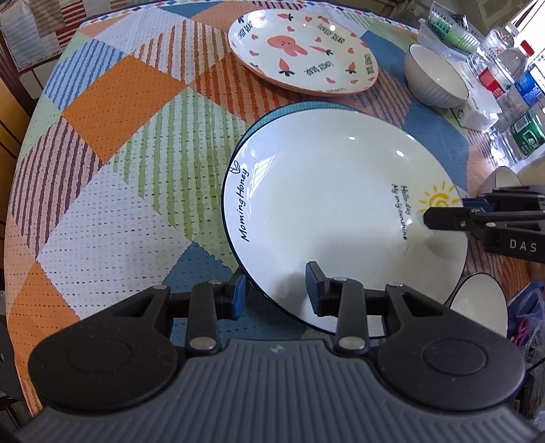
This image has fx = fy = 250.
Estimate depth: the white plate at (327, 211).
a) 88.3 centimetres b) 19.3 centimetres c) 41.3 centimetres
b) 19.3 centimetres
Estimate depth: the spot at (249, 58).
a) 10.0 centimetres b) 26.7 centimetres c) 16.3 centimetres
b) 26.7 centimetres
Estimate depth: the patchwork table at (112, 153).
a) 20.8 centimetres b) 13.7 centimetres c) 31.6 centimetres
a) 20.8 centimetres
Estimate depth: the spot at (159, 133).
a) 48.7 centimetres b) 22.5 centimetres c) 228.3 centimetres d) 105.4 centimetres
b) 22.5 centimetres
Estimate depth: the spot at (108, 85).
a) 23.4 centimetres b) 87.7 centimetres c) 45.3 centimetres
a) 23.4 centimetres
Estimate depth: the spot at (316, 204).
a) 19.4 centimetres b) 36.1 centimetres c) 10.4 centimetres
a) 19.4 centimetres
